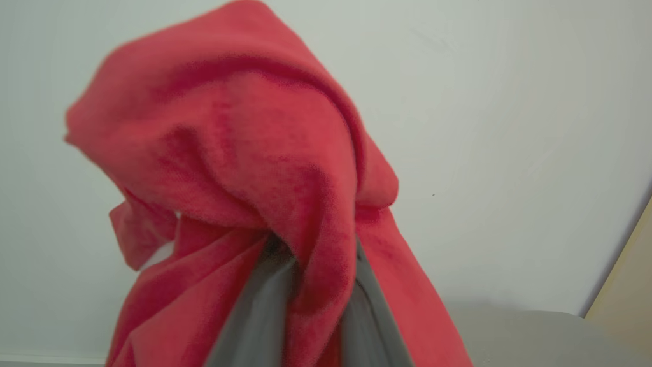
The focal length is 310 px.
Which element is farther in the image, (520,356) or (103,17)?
(520,356)

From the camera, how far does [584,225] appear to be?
2.860 feet

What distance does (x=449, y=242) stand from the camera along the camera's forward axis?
28.96 inches

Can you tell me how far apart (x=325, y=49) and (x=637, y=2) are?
76.3 centimetres

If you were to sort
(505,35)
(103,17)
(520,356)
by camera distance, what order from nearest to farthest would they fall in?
(103,17), (520,356), (505,35)

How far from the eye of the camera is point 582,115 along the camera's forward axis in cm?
74.2

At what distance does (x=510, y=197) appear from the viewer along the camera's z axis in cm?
75.1

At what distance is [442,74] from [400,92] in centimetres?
9.5

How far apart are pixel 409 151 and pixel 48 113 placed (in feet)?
2.003

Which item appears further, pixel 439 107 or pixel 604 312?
pixel 604 312

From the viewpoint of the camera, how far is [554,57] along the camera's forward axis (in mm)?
668

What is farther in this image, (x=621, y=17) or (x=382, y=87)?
(x=621, y=17)

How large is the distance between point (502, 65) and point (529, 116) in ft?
0.474

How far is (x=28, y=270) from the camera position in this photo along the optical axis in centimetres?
48.2

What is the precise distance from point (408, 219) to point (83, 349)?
690mm

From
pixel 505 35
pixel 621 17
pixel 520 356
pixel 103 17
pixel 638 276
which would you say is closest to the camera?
pixel 103 17

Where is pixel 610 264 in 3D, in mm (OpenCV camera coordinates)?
(915, 259, 978)

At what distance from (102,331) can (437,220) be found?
2.335 feet

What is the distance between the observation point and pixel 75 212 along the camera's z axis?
0.482 m

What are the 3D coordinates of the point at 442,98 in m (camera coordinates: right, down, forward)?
(0.228, -0.168, 0.623)

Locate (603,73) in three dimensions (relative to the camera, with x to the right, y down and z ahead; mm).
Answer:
(654, -259, 726)

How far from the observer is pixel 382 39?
0.556m

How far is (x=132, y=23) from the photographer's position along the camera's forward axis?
1.446 ft
